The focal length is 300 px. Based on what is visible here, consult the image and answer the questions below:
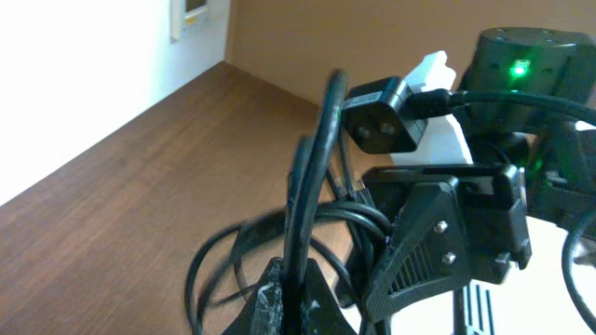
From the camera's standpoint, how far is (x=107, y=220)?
0.48 meters

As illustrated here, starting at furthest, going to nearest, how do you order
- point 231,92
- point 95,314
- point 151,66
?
point 231,92 → point 151,66 → point 95,314

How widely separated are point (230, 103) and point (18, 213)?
467mm

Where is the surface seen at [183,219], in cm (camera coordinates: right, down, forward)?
(-19.8, 8.8, 52.0)

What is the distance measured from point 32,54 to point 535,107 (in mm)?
554

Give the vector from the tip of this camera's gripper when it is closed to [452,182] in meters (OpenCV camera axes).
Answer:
(0.089, -0.025, 0.077)

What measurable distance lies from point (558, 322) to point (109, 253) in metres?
0.81

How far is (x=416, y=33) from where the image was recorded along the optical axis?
670 mm

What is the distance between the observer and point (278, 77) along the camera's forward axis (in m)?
0.88

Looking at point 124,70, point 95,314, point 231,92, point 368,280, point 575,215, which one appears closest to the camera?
point 368,280

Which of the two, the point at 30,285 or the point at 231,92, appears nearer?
the point at 30,285

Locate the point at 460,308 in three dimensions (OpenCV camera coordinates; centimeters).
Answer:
(28.9, 25.1, 53.5)

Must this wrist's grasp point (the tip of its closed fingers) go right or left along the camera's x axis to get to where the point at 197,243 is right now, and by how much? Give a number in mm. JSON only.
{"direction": "left", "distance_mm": 165}

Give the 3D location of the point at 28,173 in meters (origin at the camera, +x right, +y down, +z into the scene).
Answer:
(-0.423, 0.009, 0.468)

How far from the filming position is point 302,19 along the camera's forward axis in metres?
0.75

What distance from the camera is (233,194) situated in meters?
0.58

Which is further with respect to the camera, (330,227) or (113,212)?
(330,227)

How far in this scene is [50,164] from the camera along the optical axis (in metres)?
0.50

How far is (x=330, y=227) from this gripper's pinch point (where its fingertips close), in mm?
508

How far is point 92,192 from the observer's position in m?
0.51

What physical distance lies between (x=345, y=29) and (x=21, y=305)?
0.77 m

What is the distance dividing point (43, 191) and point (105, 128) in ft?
0.51

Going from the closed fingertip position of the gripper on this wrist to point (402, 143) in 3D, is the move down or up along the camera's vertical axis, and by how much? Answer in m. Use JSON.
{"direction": "up", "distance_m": 0.048}

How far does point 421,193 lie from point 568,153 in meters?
0.11

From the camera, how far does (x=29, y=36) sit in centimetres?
38.4

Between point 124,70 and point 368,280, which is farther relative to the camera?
point 124,70

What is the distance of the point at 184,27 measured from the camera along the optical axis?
0.64 metres
